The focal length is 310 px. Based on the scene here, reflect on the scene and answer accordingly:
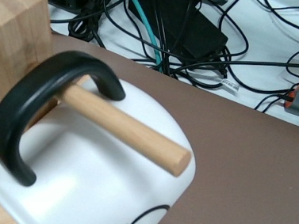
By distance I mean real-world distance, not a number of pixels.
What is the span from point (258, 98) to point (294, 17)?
0.229m

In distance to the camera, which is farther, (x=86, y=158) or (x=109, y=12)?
(x=109, y=12)

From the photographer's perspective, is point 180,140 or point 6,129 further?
point 180,140

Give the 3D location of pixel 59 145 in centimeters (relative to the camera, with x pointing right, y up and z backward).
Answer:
(-4.0, -1.5, -13.5)

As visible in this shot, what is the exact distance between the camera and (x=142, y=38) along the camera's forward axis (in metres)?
0.572

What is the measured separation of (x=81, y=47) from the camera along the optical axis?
1.714 feet

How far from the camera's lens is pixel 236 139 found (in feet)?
1.656

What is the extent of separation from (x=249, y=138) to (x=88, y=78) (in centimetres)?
41.8

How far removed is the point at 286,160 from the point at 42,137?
0.458 metres

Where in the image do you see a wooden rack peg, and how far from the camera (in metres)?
[125, 123], 0.107 metres

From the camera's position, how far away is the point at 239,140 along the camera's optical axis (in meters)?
0.506

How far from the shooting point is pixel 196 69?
0.561m

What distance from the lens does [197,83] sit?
0.547m

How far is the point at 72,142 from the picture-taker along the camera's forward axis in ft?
0.445

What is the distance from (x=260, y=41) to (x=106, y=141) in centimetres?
56.1

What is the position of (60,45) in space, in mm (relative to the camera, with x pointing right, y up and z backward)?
(-152, 113, -520)

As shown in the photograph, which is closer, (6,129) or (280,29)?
(6,129)

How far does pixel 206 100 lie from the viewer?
1.730 feet
